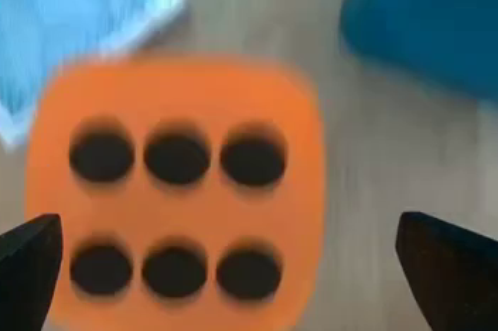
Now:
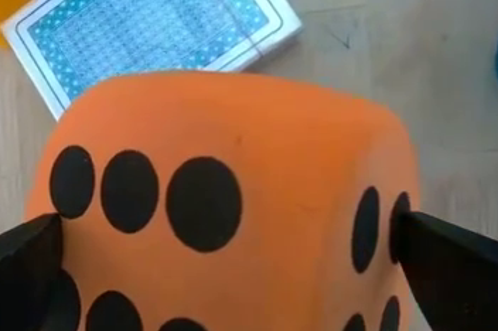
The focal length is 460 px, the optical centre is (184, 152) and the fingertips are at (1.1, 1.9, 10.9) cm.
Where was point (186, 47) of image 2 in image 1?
[85, 21]
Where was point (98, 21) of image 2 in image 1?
out of view
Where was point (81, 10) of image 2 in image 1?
out of view
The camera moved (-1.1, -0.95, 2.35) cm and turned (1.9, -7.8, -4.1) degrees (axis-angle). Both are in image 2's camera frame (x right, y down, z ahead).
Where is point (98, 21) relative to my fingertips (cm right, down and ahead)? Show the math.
Match in image 1: out of view, so can't triangulate
Estimated depth ≈ 14.8 cm
Right of the camera = (x − centre x) × depth / focal length = (98 − 184) × 14.8 / 460 = -2.8 cm
Down from the camera = (y − centre y) × depth / focal length = (21 − 152) × 14.8 / 460 = -4.2 cm
From the fingertips = (right, down, depth) − fingertips = (-2.8, -4.2, 14.8) − (1.1, 1.9, 10.9) = (-3.9, -6.1, 3.9) cm
Between the fingers? no
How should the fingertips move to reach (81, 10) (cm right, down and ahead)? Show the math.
Match in image 1: out of view, so can't triangulate
Estimated depth ≈ 14.8 cm
Right of the camera = (x − centre x) × depth / focal length = (81 − 184) × 14.8 / 460 = -3.3 cm
Down from the camera = (y − centre y) × depth / focal length = (10 − 152) × 14.8 / 460 = -4.6 cm
From the fingertips = (right, down, depth) − fingertips = (-3.3, -4.6, 14.8) − (1.1, 1.9, 10.9) = (-4.4, -6.5, 3.9) cm
Between the fingers? no
